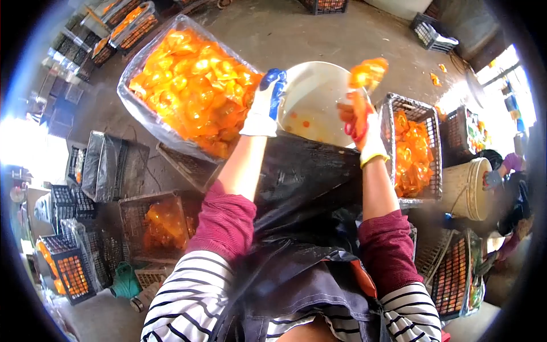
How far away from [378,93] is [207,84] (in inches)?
39.51

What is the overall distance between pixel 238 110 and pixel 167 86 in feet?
0.798

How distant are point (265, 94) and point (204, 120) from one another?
262 mm

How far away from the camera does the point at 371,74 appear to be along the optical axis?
1.068 ft

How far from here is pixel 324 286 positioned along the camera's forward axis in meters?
0.145

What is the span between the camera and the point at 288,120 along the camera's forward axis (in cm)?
79.4

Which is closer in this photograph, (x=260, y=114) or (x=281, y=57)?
(x=260, y=114)

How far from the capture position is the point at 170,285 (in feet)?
0.447

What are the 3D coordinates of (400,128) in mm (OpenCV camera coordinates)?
(573, -173, 636)

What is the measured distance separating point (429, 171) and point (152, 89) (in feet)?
3.647

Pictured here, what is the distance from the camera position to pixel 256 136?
336 millimetres

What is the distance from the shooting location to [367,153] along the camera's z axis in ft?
1.072

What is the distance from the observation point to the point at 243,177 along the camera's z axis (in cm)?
32.0

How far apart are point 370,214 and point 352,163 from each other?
0.122 metres

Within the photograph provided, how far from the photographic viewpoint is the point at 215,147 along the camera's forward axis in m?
0.536

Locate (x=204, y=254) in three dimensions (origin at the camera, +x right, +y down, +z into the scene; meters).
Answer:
(-0.089, 0.112, 0.191)

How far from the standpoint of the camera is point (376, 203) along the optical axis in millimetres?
299

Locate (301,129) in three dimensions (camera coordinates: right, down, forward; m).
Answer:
(0.125, -0.176, 0.812)

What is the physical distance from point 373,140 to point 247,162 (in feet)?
0.859
